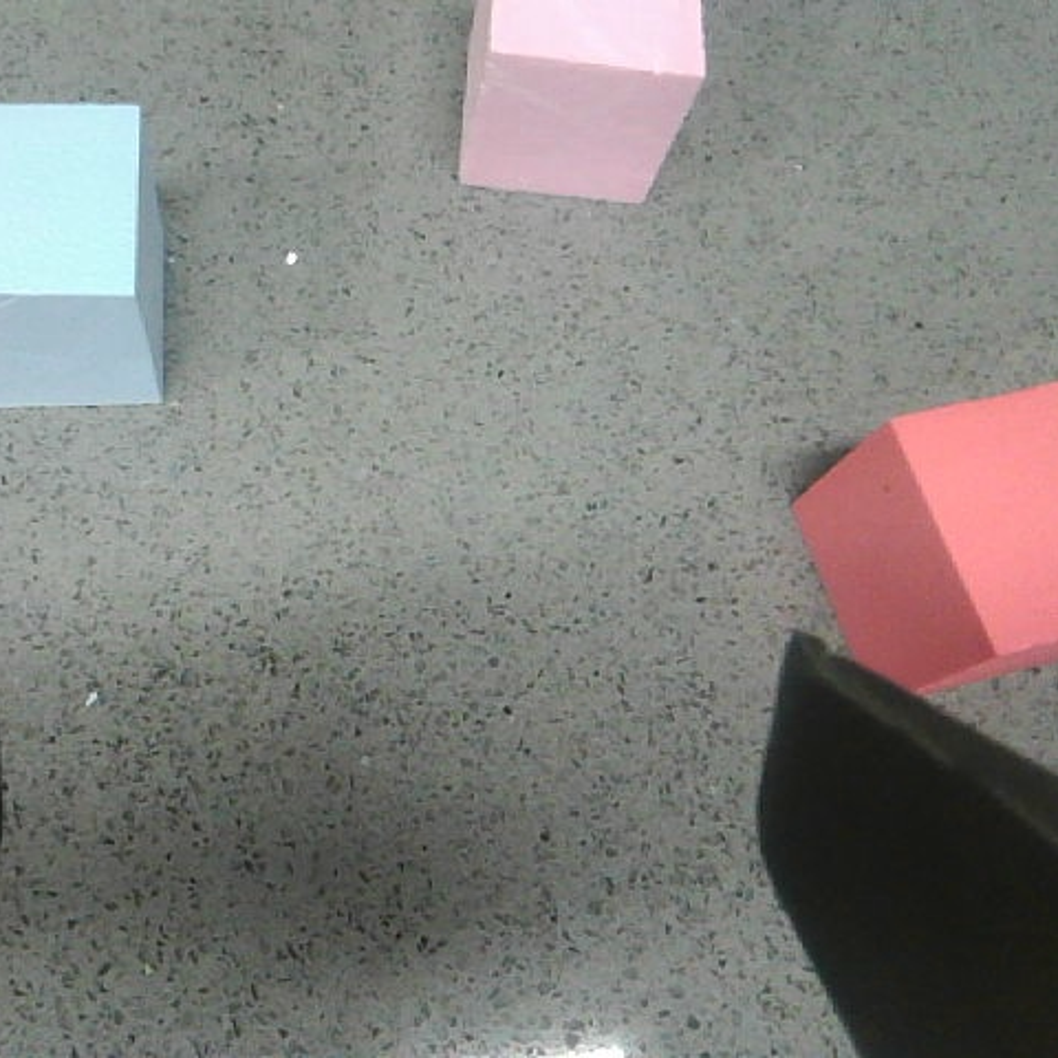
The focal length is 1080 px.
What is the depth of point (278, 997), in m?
0.26
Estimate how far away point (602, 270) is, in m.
0.35
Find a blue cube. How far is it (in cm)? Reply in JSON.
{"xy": [23, 281], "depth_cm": 26.6}
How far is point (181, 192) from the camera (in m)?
0.35
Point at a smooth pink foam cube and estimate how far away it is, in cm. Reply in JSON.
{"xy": [583, 87], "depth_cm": 31.5}
